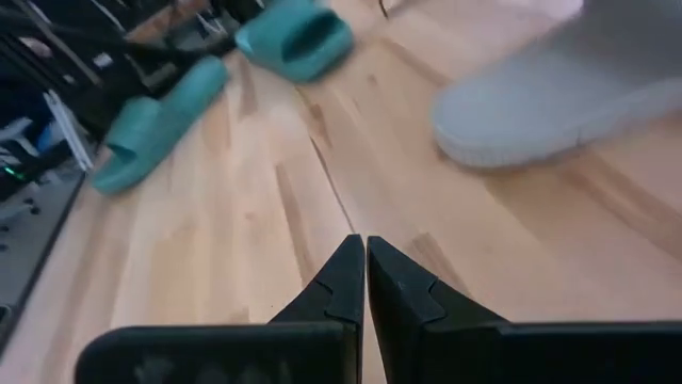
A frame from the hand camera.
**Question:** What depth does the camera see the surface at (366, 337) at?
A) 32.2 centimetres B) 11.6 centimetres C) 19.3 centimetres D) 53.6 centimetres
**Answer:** C)

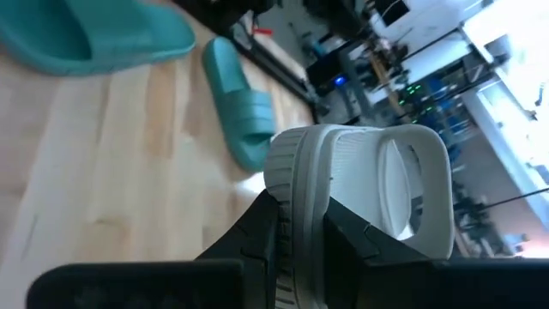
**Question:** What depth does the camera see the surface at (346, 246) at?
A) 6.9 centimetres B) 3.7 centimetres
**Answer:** A)

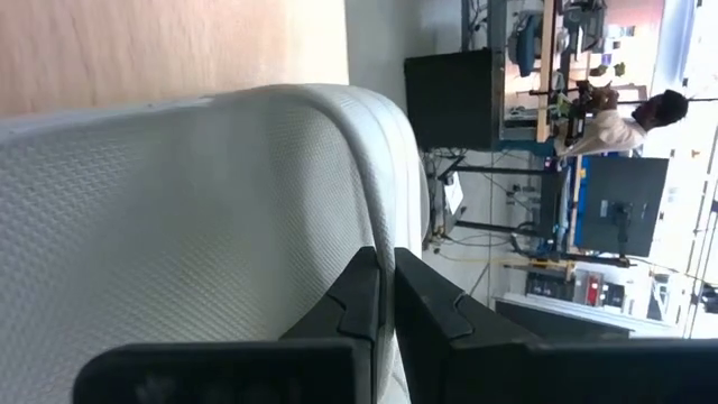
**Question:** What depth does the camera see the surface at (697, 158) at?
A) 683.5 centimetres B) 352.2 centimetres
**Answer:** B)

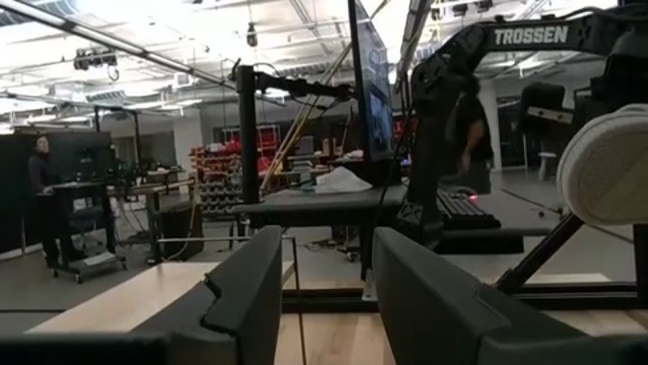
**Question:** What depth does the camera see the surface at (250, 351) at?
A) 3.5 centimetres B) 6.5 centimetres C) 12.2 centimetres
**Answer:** B)

